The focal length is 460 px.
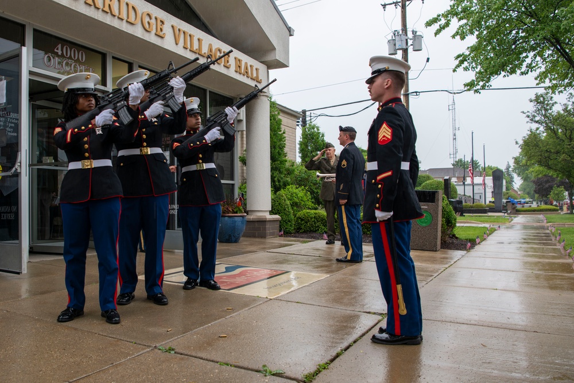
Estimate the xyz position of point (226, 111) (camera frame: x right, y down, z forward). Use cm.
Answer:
(-65, -86, 493)

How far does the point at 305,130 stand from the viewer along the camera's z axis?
2544 centimetres

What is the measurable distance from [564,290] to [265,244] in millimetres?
5207

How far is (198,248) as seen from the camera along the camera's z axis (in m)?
8.30

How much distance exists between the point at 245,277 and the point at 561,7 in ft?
39.1

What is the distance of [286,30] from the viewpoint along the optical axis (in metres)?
10.9

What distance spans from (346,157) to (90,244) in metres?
4.60

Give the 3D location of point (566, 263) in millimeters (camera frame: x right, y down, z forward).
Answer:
(4241, 1090, 6926)

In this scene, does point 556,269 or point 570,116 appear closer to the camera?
point 556,269

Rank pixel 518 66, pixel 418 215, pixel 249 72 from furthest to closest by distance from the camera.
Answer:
1. pixel 518 66
2. pixel 249 72
3. pixel 418 215

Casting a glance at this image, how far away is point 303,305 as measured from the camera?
416 centimetres

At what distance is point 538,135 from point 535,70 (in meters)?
20.1

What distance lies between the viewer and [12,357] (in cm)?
283

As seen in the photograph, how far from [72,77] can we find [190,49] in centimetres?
483

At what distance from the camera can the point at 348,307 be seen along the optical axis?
4105 millimetres

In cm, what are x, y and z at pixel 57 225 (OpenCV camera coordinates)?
(-401, 59, 796)

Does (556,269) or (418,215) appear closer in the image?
(418,215)

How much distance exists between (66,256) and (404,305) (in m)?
2.63

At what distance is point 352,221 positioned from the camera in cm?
676

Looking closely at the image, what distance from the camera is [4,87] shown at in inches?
213

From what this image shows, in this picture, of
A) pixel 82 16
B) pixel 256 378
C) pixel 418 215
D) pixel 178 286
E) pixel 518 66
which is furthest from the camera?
pixel 518 66

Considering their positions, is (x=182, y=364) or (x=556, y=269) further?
(x=556, y=269)

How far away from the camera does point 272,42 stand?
33.7 feet
